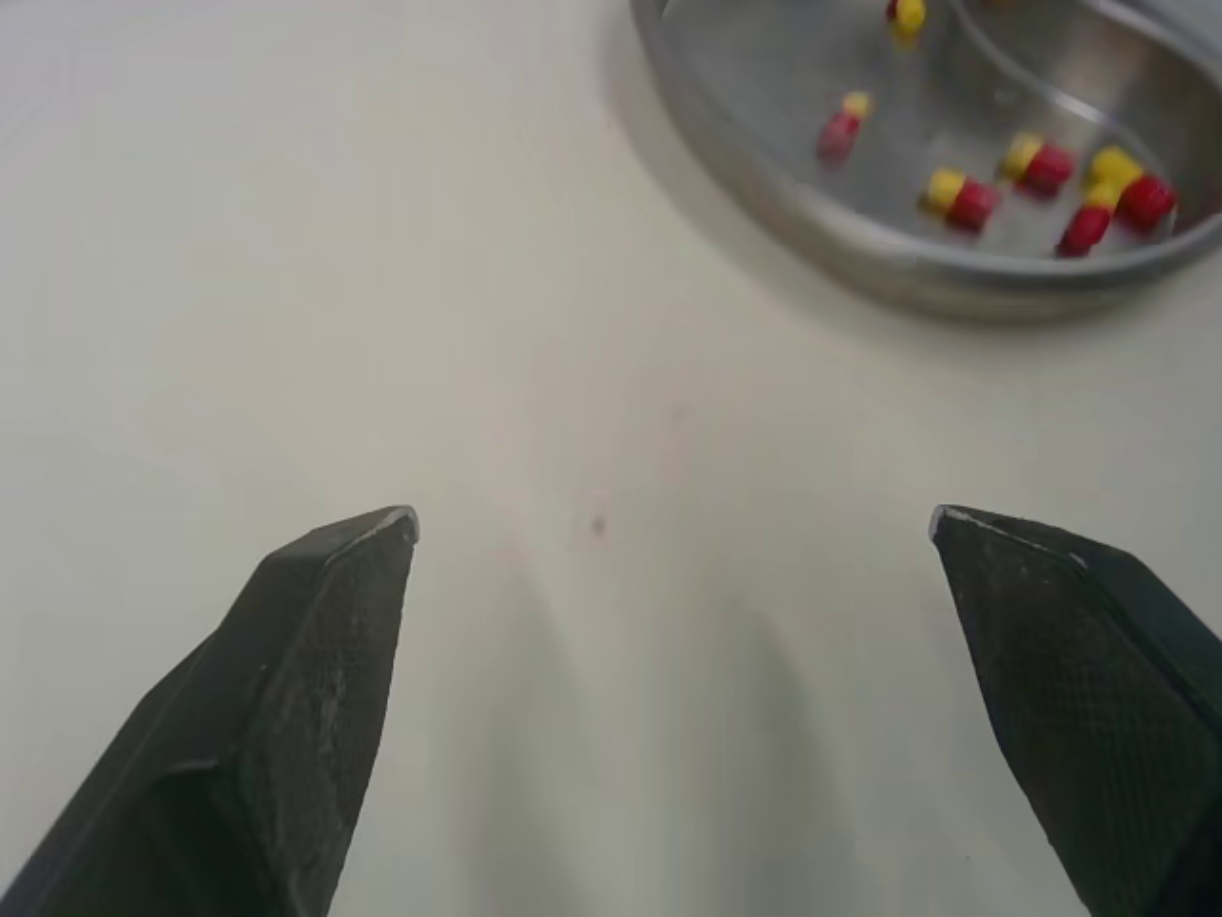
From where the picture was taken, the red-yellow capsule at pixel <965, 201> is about 176 mm away.
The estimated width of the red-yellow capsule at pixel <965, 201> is 11 mm.
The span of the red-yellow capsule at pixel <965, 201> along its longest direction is 15 mm.
